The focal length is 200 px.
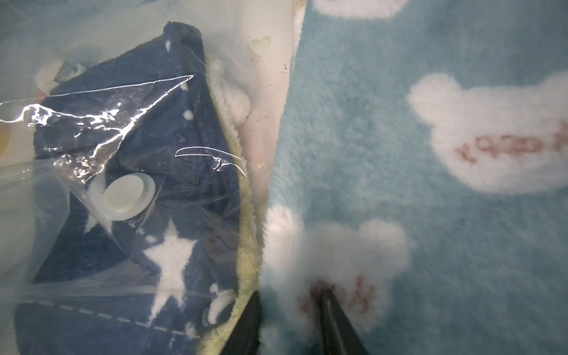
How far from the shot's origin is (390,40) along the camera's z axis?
0.339ft

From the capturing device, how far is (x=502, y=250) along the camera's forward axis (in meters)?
0.083

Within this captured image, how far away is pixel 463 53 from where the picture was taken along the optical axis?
0.097m

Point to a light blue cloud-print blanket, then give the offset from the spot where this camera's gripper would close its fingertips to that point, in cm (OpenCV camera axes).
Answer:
(400, 184), offset (5.4, -5.0, 0.0)

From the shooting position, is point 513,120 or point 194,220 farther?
point 194,220

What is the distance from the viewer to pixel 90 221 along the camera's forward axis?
19.3cm

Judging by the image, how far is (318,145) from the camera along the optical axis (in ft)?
0.319

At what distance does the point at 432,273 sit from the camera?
3.50 inches

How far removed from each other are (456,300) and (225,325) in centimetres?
14.7

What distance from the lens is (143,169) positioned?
0.204m

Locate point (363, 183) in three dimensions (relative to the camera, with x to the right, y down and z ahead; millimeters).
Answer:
(38, 1, 98)

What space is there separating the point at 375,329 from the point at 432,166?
0.074 m

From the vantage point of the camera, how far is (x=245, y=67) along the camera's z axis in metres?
0.291

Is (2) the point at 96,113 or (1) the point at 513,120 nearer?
(1) the point at 513,120

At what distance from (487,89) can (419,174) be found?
0.048 meters

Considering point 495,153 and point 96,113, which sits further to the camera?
point 96,113

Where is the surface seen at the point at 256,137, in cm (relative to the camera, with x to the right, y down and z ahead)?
(-3.7, -5.3, 25.7)

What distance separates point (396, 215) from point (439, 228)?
0.061ft
